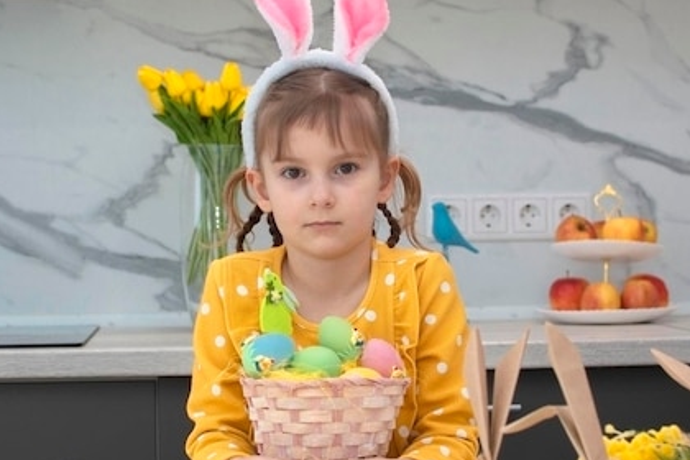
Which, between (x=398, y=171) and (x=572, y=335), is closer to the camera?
(x=398, y=171)

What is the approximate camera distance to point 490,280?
2.69 m

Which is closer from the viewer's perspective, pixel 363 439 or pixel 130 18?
pixel 363 439

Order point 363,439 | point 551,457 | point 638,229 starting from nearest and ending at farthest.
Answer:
point 363,439 → point 551,457 → point 638,229

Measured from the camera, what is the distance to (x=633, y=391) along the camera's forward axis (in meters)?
2.14

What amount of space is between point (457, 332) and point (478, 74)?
1368 millimetres

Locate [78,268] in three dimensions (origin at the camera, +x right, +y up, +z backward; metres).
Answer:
(-0.52, -0.08, -2.61)

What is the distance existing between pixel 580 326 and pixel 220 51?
2.87 ft

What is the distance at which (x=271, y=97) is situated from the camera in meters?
1.31

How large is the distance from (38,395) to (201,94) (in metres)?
0.58

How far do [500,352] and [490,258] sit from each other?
2.07ft

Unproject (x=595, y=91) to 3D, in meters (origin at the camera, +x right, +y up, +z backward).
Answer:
(0.50, 0.28, -2.72)

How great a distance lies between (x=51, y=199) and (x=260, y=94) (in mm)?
1361

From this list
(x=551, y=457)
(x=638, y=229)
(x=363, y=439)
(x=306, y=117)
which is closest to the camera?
(x=363, y=439)

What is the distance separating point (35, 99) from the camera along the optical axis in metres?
2.60

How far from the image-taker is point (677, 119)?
2738 mm

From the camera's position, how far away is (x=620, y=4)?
8.95ft

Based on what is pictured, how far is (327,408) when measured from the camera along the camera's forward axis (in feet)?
3.46

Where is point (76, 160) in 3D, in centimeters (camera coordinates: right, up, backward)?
(-53, 14, -261)

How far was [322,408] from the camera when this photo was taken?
1053 mm

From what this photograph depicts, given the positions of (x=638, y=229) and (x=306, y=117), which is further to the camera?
(x=638, y=229)

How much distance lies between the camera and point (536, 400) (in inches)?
83.5

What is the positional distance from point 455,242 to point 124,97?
0.71 metres
